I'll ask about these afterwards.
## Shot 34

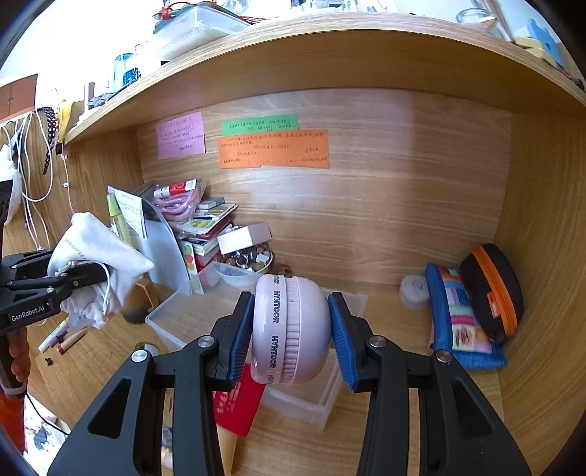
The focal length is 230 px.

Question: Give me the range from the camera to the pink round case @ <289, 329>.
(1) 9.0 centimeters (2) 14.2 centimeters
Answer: 1

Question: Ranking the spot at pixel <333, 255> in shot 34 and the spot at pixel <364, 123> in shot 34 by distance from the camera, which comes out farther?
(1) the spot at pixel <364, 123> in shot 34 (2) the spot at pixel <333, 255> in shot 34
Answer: 2

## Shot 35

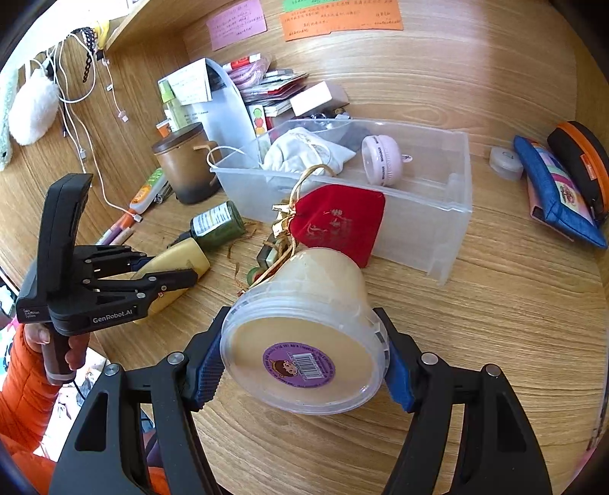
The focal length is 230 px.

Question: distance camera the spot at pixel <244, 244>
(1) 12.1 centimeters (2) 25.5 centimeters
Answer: 2

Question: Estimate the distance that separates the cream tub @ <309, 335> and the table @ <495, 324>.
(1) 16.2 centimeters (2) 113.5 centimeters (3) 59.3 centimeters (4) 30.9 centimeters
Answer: 1

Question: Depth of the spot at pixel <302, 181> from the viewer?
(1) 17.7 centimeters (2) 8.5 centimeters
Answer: 1

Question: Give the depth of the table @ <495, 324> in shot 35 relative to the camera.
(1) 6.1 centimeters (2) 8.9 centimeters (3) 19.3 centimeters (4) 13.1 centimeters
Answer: 4

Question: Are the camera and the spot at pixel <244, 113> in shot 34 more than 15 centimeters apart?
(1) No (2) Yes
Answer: 2

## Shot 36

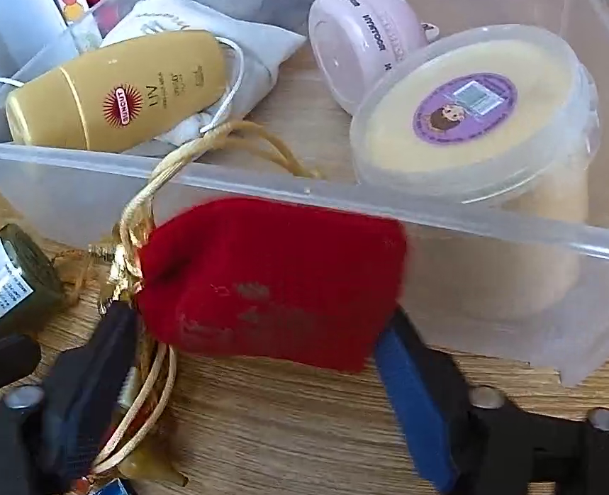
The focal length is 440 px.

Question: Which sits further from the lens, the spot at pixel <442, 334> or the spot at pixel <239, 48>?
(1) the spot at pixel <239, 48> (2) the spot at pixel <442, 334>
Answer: 1

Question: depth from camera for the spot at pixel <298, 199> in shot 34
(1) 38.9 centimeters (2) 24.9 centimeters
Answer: 1

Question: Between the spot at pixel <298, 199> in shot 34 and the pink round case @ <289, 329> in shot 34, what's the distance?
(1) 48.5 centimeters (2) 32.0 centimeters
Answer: 2

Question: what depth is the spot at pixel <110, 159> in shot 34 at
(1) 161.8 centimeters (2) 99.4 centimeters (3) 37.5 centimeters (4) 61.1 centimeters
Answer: 3

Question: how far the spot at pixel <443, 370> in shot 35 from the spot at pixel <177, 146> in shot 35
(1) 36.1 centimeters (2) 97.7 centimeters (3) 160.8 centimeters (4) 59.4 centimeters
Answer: 1

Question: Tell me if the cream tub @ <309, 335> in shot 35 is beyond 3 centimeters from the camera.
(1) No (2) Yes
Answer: 2

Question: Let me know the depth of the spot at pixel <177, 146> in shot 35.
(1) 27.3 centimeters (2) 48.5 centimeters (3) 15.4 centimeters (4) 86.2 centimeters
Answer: 1

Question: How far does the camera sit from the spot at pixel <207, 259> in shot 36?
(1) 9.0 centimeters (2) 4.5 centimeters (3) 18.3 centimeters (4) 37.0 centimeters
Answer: 1

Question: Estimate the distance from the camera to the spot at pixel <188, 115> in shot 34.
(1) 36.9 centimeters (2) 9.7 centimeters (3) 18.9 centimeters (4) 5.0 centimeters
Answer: 1

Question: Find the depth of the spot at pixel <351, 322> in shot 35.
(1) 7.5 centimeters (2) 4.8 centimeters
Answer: 1

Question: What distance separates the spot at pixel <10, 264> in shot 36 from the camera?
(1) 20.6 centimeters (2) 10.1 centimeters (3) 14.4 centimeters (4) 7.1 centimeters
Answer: 3

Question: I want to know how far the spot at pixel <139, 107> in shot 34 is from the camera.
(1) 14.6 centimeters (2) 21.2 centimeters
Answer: 2

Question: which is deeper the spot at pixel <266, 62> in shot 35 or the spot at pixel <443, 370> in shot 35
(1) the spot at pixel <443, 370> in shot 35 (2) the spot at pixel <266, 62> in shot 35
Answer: 2

